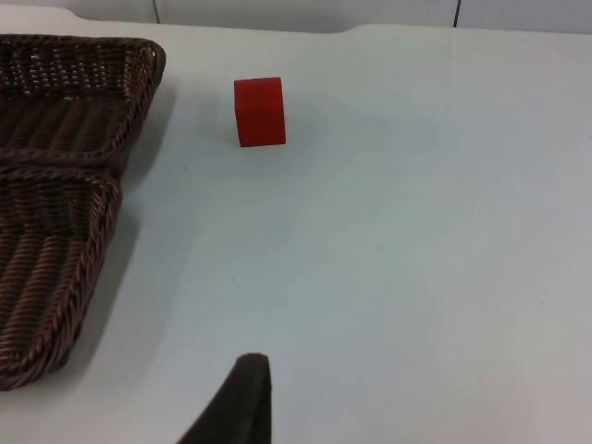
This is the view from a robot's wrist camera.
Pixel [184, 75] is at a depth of 67 cm.
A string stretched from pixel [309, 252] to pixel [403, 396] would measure 15 cm.
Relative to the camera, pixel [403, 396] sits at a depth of 40 cm.
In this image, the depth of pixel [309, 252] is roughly 49 cm.
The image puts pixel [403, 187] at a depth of 54 cm.
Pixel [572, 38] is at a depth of 70 cm.
